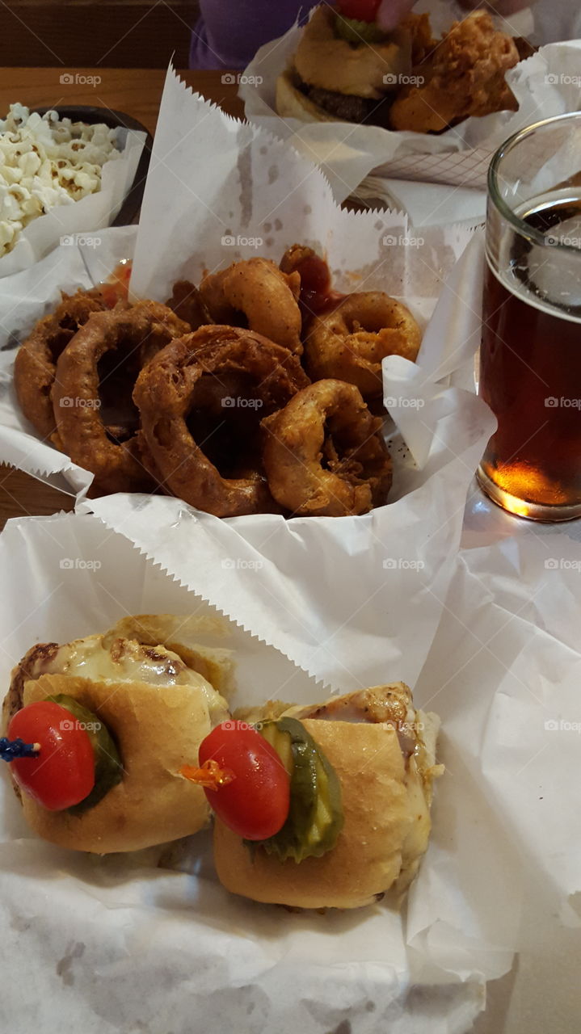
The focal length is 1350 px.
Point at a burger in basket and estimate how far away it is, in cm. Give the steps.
Position in the image: (322, 798)
Opposite edges: (215, 842), (434, 753)
Span in pixels = √((434 − 215)² + (842 − 753)²) = 236 px
Physical span ≈ 8.8 cm
Depth = focal length × physical span / span in pixels = 1350 × 8.8 / 236 = 50.3 cm
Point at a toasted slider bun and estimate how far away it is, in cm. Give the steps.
Position in the image: (363, 834)
Opposite edges: (266, 901), (435, 734)
Span in pixels = √((435 − 266)² + (901 − 734)²) = 238 px
Physical span ≈ 8.9 cm
Depth = focal length × physical span / span in pixels = 1350 × 8.9 / 238 = 50.5 cm
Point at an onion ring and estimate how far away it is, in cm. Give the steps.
Position in the image: (212, 386)
Opposite edges: (197, 508), (226, 328)
Span in pixels = √((226 − 197)² + (508 − 328)²) = 182 px
Physical span ≈ 8.0 cm
Depth = focal length × physical span / span in pixels = 1350 × 8.0 / 182 = 59.3 cm
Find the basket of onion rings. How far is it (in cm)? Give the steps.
Position in the image: (222, 390)
Opposite edges: (14, 384), (381, 393)
Span in pixels = √((381 − 14)² + (393 − 384)²) = 367 px
Physical span ≈ 16.7 cm
Depth = focal length × physical span / span in pixels = 1350 × 16.7 / 367 = 61.4 cm
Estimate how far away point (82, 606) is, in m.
0.587
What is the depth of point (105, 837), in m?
0.507
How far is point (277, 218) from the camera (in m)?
0.665
